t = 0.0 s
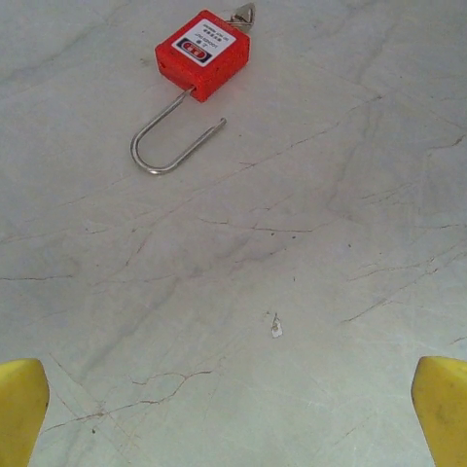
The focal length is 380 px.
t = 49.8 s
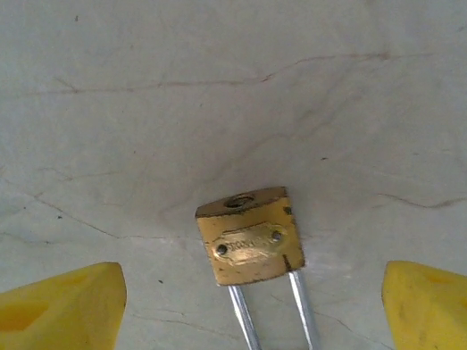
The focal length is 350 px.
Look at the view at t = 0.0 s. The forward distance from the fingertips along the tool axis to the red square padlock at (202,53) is 18.1 centimetres.
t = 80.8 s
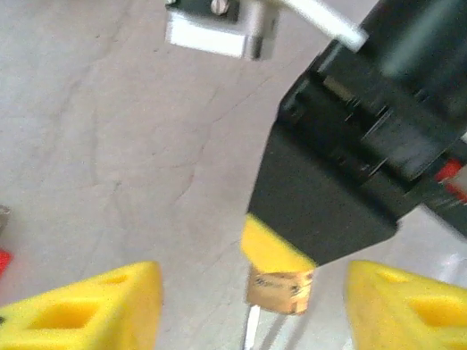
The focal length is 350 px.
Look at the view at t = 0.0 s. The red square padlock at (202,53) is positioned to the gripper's left.
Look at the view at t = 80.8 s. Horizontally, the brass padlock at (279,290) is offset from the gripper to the right.
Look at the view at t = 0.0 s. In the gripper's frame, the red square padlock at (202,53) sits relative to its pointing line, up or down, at 7.0 centimetres up.
